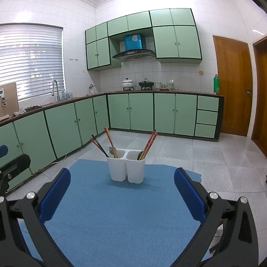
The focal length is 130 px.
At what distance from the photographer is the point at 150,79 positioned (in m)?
2.434

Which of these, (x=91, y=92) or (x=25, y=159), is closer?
(x=25, y=159)

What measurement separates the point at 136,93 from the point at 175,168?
178.0 cm

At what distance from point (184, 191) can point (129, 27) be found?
102.54 inches

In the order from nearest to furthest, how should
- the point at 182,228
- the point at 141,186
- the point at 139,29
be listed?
the point at 182,228
the point at 141,186
the point at 139,29

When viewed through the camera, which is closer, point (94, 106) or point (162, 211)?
point (162, 211)

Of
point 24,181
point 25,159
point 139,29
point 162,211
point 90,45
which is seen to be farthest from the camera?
point 90,45

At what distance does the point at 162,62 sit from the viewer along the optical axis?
6.952 feet

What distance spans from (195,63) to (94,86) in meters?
2.187

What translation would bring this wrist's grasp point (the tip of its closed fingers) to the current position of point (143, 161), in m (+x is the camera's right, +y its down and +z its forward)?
(0.048, 0.062, 0.315)

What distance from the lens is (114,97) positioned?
7.586 feet

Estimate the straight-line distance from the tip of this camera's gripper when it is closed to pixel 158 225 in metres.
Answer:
0.309

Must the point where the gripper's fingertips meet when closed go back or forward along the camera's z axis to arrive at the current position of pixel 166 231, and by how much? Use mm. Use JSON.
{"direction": "forward", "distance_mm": 150}

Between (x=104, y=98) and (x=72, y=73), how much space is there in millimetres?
865

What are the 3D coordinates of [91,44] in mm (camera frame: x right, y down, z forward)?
(-880, -1973, 2131)

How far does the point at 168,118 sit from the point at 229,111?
54.94 inches

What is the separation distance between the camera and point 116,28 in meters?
1.815

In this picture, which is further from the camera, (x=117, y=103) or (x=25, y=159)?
(x=117, y=103)

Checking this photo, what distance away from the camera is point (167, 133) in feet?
7.107

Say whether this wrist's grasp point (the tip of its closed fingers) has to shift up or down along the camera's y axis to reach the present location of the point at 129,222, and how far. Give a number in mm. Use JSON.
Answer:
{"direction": "down", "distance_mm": 237}

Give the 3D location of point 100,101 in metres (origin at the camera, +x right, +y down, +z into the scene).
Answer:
(-0.598, -0.584, 2.218)

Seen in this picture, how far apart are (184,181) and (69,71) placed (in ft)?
8.542

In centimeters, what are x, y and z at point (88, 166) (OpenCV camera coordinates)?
(-22.5, 17.0, 59.7)

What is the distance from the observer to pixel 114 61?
2.269 m

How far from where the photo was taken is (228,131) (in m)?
2.120

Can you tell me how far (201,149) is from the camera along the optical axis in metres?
1.684

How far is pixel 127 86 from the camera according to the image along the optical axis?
2343 mm
